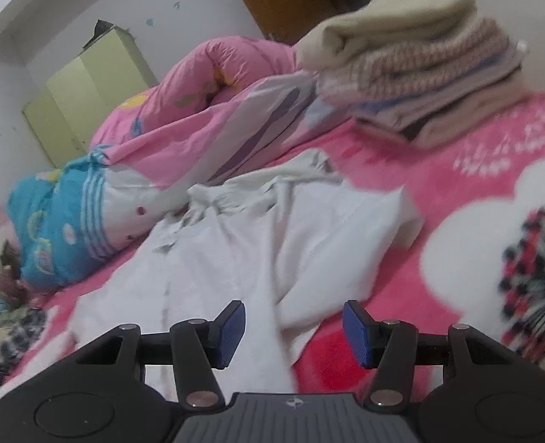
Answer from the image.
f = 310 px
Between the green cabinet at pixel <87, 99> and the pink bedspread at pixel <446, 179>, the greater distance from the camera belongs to the green cabinet.
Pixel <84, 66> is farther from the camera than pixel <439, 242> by 63.6 in.
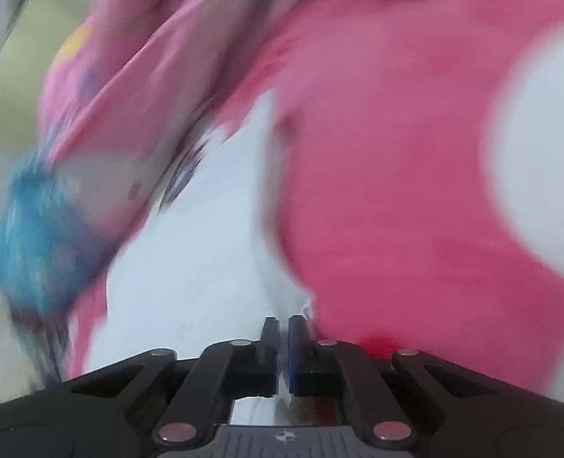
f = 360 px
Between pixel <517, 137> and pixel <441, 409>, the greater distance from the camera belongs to pixel <517, 137>.
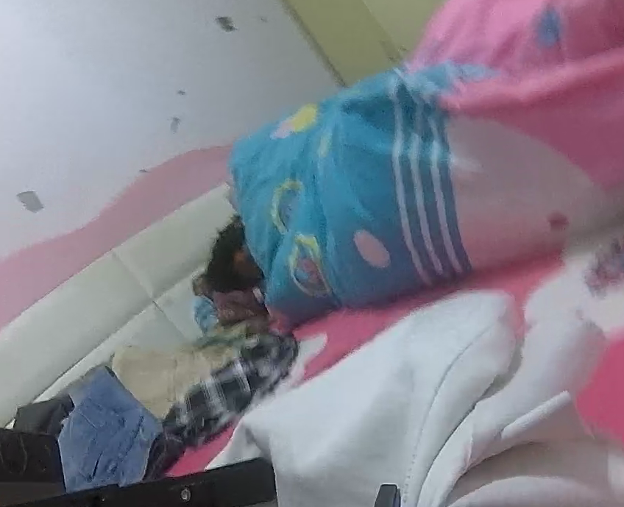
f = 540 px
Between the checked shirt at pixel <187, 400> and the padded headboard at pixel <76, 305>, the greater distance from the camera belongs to the padded headboard.
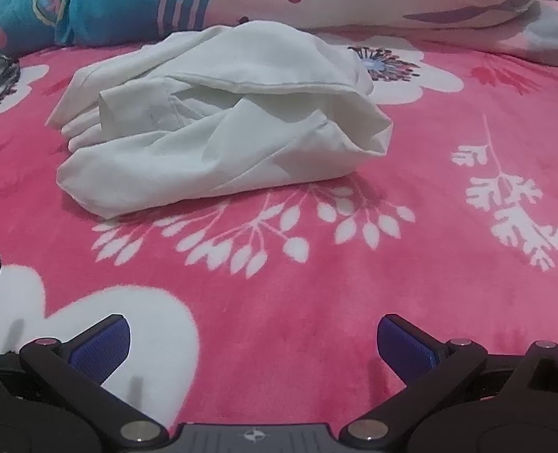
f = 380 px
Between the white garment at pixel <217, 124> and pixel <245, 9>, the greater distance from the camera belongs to pixel <245, 9>.
